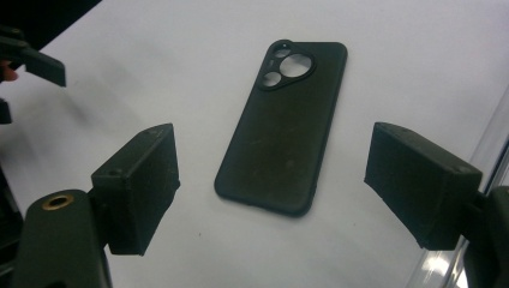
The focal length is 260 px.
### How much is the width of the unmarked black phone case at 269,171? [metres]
0.075 m

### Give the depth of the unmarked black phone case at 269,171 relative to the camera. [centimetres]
19.7 cm

